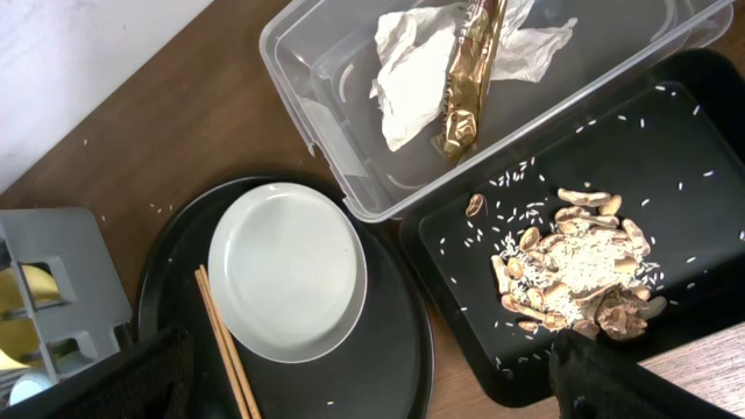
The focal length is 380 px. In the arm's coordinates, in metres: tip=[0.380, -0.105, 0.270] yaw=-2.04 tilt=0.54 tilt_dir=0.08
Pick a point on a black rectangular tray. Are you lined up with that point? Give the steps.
Black rectangular tray: at (660, 134)
Spot straight below the gripper: (458, 254)
Offset right in the image ≈ 0.164 m
Offset up in the image ≈ 0.104 m
Image right, in the arm's axes = (cos(yaw), sin(yaw)) = (cos(-2.04), sin(-2.04)) = (-0.452, -0.892)
Image up, in the arm's axes = (-sin(yaw), cos(yaw)) = (0.892, -0.452)
Move = offset right × image right + offset up × image up = 0.164 × (-0.452, -0.892) + 0.104 × (0.892, -0.452) = (0.019, -0.193) m
Goal = tip + move = (0.380, -0.105) + (0.019, -0.193) = (0.399, -0.298) m
Distance to move = √(0.019² + (-0.193)²) = 0.194 m
Lined up (within 0.02 m)? 0.194 ≥ 0.02, so no
